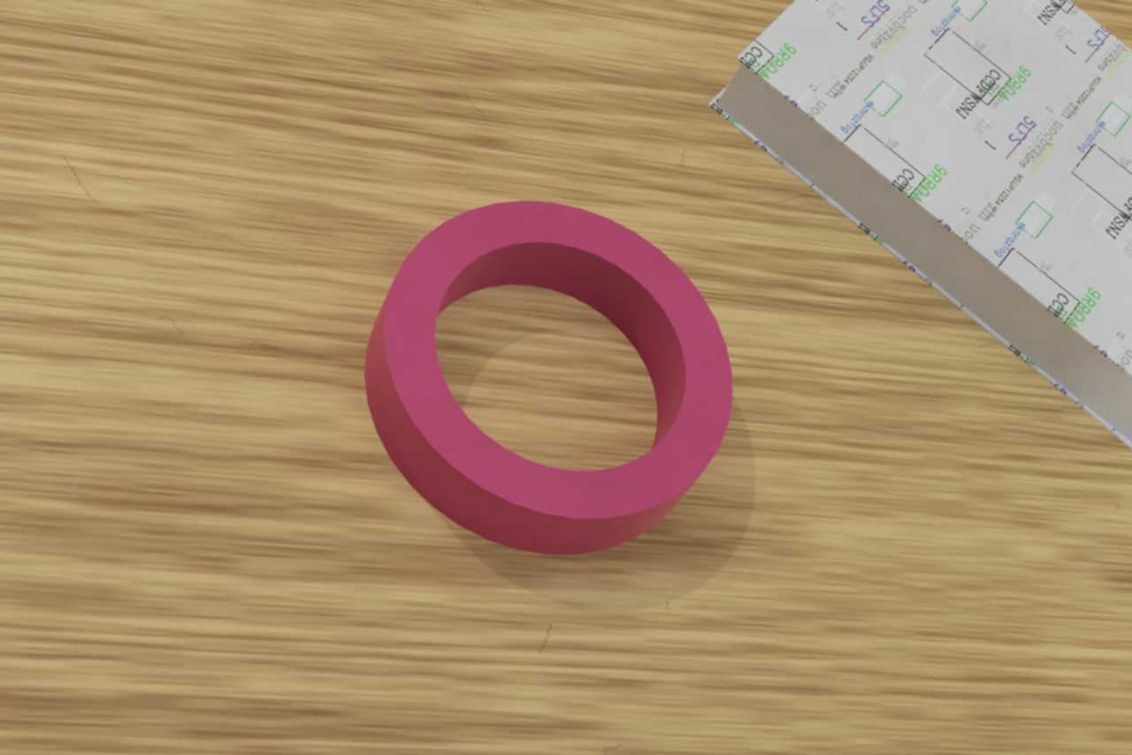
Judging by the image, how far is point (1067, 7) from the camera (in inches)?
28.03

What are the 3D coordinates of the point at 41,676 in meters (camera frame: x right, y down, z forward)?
(-0.133, 0.076, 0.500)

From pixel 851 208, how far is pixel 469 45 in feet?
0.452

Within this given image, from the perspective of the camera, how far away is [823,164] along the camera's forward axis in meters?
0.657

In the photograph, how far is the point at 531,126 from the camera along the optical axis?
0.640m

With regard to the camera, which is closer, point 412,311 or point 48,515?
point 48,515

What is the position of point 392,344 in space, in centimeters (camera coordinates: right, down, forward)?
(-4.9, -0.9, 55.4)

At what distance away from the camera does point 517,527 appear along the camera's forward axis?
55.1 cm

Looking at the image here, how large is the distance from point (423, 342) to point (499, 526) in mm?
56

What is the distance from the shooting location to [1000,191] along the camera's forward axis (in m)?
0.655

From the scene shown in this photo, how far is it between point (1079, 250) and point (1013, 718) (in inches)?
6.38

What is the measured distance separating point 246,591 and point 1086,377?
0.287 meters

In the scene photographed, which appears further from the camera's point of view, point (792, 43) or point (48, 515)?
point (792, 43)

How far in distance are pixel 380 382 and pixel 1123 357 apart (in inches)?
9.61

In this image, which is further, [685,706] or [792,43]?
[792,43]

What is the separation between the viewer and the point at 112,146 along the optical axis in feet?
1.923

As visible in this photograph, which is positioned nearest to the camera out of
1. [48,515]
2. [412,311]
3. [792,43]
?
[48,515]

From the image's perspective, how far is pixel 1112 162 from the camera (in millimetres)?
679

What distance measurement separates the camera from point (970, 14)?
69.4 centimetres

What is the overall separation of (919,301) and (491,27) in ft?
0.551

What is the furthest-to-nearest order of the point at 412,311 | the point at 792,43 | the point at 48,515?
the point at 792,43, the point at 412,311, the point at 48,515

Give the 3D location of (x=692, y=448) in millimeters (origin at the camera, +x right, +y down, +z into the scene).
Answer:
(36, 20, 568)

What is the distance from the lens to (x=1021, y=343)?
65.5 cm
